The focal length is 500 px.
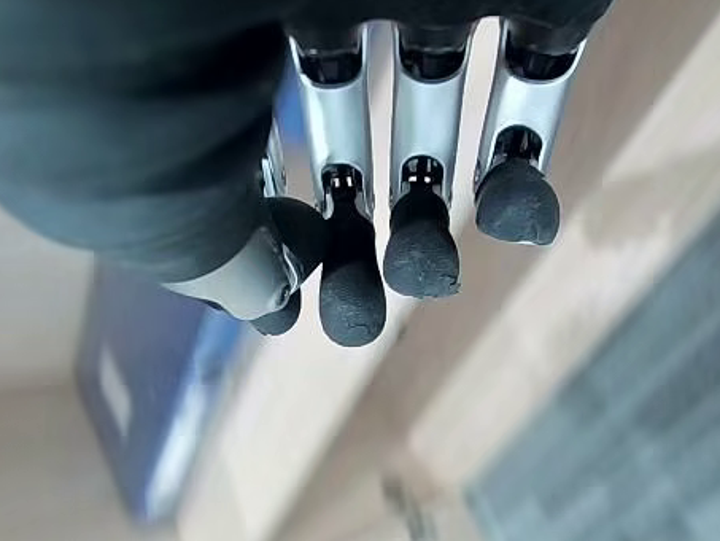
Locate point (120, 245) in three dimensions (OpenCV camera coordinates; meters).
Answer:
(-0.033, -0.003, 0.065)

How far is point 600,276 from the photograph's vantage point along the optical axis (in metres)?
0.606

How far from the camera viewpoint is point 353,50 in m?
0.112

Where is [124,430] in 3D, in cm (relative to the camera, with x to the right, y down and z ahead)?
(-26.1, 17.7, 53.0)

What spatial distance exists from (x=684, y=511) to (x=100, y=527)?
2.139 ft

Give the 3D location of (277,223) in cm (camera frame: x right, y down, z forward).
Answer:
(-1.7, -1.0, 10.1)

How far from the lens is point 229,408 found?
46.4cm

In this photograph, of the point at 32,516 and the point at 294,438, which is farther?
the point at 32,516

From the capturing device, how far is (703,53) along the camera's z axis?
1.755 ft

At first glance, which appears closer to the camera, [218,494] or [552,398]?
[218,494]

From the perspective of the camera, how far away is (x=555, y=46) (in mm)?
108

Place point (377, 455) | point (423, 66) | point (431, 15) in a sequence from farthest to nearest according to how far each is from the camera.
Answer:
point (377, 455) → point (423, 66) → point (431, 15)

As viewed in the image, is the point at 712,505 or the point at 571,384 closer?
the point at 712,505

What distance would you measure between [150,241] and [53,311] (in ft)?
1.919

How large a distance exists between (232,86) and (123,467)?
58.9cm

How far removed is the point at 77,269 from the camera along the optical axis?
0.536 m

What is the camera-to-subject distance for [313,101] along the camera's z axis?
122 mm

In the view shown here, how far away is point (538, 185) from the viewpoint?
0.117 metres

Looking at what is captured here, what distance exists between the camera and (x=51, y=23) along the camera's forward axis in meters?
0.041

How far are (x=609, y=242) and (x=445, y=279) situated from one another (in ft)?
1.807

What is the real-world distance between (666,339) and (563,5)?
63.8cm

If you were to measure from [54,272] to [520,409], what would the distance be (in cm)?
59.5

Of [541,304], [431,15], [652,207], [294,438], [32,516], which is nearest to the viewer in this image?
[431,15]
